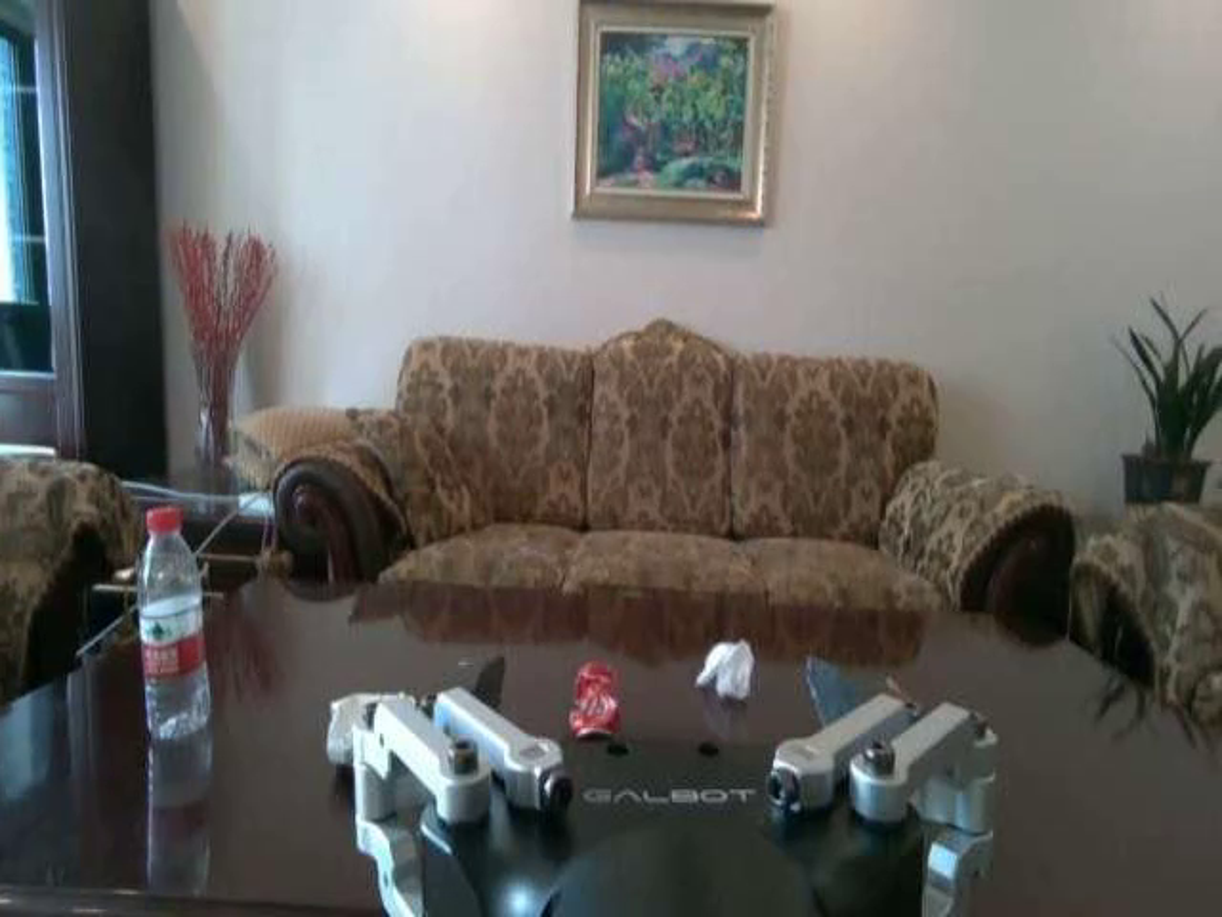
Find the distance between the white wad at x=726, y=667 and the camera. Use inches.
36.2 in
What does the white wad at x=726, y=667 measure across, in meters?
0.070 m
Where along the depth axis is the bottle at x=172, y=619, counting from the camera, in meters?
0.733 m
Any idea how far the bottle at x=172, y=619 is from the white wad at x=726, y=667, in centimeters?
72.3 cm
